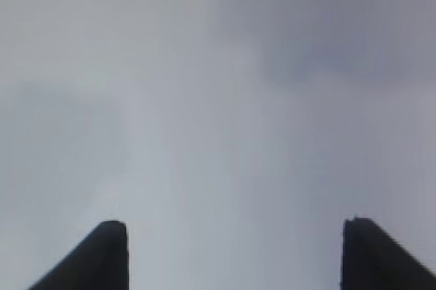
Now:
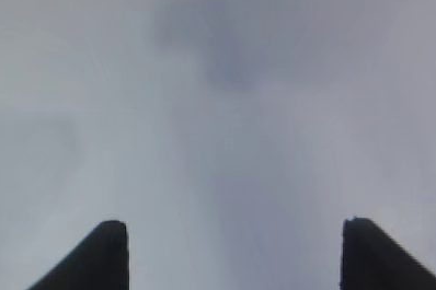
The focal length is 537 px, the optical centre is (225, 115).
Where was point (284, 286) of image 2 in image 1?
hidden
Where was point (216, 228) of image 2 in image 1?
[305, 217]
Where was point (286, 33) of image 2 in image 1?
[392, 23]
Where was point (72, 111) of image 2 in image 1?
[172, 89]
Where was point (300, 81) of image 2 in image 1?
[404, 74]
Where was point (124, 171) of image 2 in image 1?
[217, 152]
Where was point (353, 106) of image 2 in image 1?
out of view
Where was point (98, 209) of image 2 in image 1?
[190, 187]
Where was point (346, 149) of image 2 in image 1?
out of view
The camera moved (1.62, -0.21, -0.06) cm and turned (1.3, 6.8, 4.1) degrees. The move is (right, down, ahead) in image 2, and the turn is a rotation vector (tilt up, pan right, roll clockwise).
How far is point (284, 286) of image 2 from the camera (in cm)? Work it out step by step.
Same point in image 1: hidden, so can't triangulate
Depth ≈ 27.4 cm
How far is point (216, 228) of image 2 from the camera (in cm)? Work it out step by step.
Same point in image 1: (305, 217)
Lens distortion: small
With the camera's turn undone = (305, 217) rotated by (-1.3, -6.8, -4.1) degrees = (248, 225)
Shift in x = 248 - 216 = 32 px
Pixels from centre = 248 - 225 = 23 px
Depth = (focal length · move right - pixels from centre · move ahead) / shift = (537 · 1.62 - 23 · (-0.06)) / 32 = (869.94 - (-1.38)) / 32 = 871.32 / 32 = 27.2 cm
